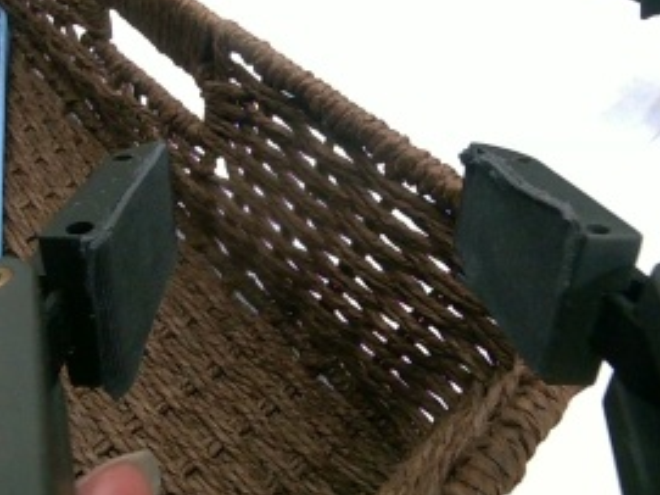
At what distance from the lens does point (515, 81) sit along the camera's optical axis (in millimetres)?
414

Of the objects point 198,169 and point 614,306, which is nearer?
point 614,306

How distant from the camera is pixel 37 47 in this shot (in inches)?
11.68

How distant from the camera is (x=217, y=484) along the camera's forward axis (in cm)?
18.9

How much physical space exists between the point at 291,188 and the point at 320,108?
3.6cm

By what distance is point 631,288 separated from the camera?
85mm

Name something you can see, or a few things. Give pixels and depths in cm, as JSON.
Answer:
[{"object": "wicker basket", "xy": [337, 181], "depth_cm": 17.1}]

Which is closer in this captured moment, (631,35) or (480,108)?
(480,108)

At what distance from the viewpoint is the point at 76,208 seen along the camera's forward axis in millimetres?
81

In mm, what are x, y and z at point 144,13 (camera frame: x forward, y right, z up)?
(201, -74, 94)

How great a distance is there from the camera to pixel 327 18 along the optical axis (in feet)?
1.376

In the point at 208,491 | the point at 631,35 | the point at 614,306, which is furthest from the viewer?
the point at 631,35

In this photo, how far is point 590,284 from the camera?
0.084 meters

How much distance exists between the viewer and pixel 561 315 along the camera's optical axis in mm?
86

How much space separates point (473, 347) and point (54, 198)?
0.206 meters

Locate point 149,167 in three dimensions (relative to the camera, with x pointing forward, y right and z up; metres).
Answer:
(0.096, -0.034, 0.015)

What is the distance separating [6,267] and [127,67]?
190mm

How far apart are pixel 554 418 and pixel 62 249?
0.301 ft
